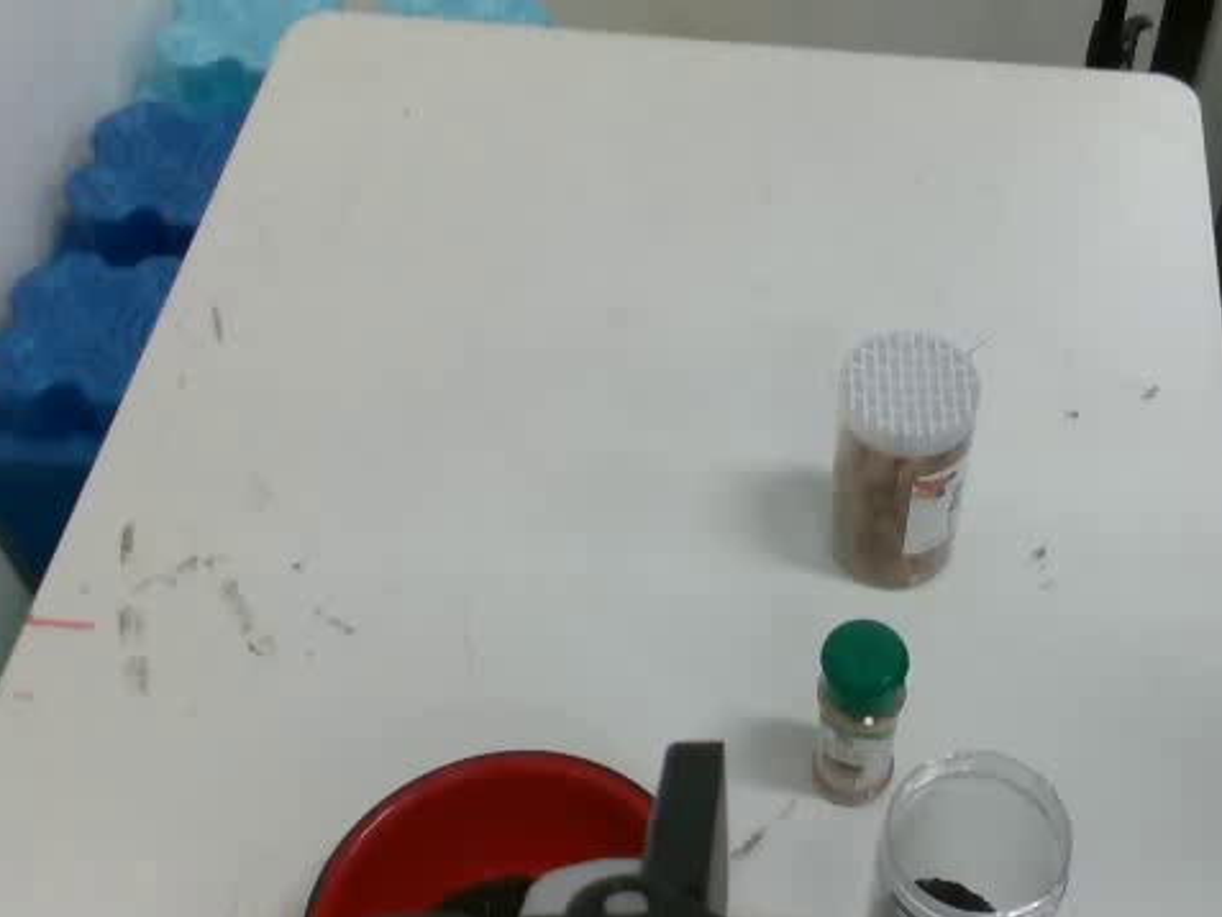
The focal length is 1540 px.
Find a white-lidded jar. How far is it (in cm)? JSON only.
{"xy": [974, 856], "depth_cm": 50.5}
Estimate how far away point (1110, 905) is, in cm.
68.3
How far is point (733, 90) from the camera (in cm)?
99.3
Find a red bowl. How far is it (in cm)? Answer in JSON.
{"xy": [508, 813], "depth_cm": 65.8}
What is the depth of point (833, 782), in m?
0.69
